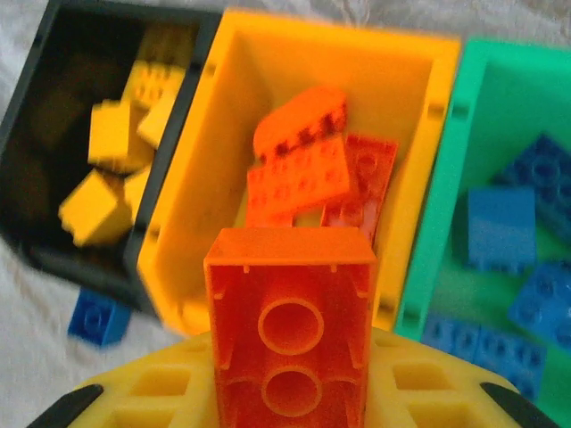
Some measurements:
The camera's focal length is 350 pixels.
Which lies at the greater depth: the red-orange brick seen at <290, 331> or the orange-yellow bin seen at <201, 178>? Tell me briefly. Probably the orange-yellow bin.
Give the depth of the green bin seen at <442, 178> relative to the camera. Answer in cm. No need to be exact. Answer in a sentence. That's 14cm.
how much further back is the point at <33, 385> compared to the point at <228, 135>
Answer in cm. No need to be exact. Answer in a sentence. The gap is 6cm.
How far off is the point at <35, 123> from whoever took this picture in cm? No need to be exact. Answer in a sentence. The point at <35, 123> sits about 22cm away.
